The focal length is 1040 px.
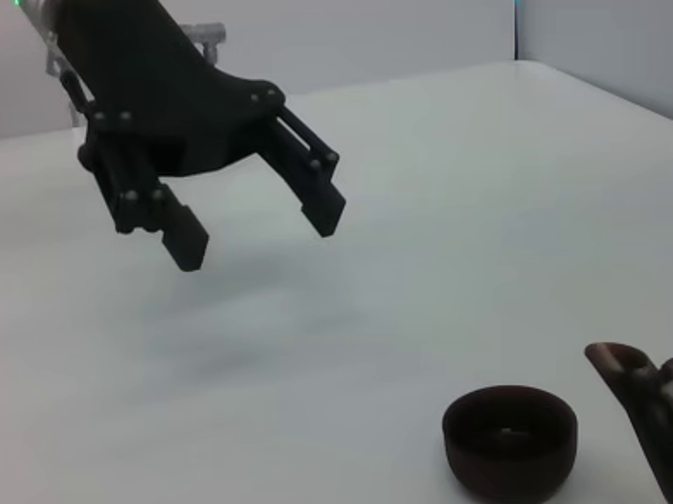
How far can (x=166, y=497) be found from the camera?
1.334 feet

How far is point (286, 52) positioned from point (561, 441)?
0.571 m

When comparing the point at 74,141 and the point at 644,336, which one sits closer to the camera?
the point at 644,336

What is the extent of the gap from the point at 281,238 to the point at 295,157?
15.3 centimetres

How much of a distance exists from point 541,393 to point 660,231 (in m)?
0.238

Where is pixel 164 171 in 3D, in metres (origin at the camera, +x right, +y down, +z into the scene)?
(-0.074, -0.035, 0.461)

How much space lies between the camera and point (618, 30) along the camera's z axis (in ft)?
2.718

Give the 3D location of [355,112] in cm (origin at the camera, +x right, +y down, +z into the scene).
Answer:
(1.6, -11.4, 85.1)

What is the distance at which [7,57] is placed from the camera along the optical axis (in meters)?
0.814

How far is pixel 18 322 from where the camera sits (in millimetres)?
550

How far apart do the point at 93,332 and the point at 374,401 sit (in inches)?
6.31

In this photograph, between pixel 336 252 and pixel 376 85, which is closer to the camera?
pixel 336 252

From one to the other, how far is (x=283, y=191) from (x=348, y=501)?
33.3 centimetres

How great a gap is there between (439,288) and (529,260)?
0.196 feet

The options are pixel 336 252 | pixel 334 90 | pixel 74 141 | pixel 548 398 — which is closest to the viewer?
pixel 548 398

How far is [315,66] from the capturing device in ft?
2.951

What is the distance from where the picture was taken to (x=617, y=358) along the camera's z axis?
1.068 feet

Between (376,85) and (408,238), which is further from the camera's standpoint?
(376,85)

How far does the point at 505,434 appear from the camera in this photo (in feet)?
1.330

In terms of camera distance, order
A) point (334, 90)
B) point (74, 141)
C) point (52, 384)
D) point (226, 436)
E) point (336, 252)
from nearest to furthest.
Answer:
point (226, 436) → point (52, 384) → point (336, 252) → point (74, 141) → point (334, 90)

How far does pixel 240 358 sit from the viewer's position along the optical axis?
19.71 inches

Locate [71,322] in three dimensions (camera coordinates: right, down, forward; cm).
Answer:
(-13.5, 3.6, 54.6)

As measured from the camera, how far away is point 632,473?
1.306 ft
